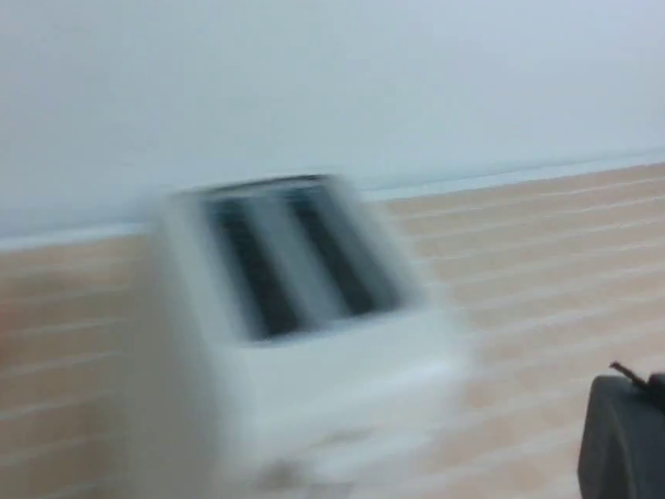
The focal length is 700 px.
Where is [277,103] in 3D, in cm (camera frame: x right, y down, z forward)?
(-4.5, -11.9, 57.4)

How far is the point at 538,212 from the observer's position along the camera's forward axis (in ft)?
2.387

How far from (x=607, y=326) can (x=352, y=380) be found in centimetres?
37.9

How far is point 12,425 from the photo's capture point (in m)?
0.438

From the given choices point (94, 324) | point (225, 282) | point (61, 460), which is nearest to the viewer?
point (225, 282)

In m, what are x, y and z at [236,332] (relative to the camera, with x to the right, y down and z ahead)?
(-0.040, 0.034, 0.293)

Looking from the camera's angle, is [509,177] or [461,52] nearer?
[461,52]

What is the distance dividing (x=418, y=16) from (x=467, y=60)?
73mm

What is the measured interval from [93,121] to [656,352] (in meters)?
0.487

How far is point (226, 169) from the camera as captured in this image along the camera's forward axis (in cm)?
59.9

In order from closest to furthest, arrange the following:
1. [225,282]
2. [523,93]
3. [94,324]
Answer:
[225,282] < [94,324] < [523,93]

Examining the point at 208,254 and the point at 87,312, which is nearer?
the point at 208,254

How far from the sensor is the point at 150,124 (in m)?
0.544

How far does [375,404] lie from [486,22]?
1.352 ft

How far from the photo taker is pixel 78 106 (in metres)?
0.514

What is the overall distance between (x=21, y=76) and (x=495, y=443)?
406 millimetres

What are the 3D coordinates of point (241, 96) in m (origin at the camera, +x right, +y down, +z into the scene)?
(-0.071, -0.121, 0.557)

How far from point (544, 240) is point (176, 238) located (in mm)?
453

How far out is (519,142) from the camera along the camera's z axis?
0.719m

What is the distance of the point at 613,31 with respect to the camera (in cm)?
66.5

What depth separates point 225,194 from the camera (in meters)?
0.366

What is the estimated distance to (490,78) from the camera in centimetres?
64.6
